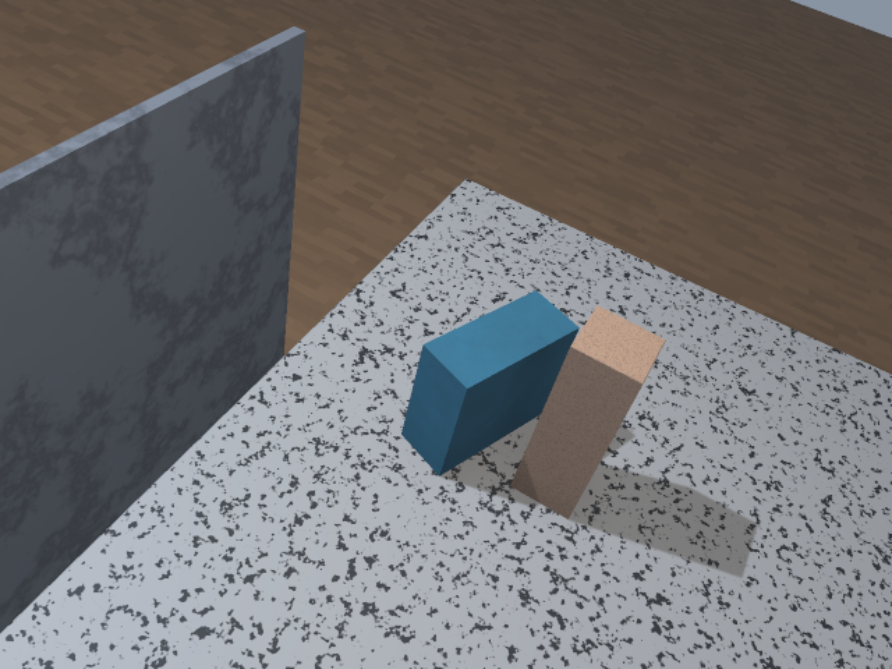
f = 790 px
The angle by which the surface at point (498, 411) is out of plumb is 0 deg.
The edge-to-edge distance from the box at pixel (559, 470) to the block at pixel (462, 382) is 26 mm.
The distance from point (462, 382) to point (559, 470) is 133 mm.
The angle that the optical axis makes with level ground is 44 deg.
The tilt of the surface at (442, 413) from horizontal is 90 deg.
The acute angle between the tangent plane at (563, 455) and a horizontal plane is 90 deg.
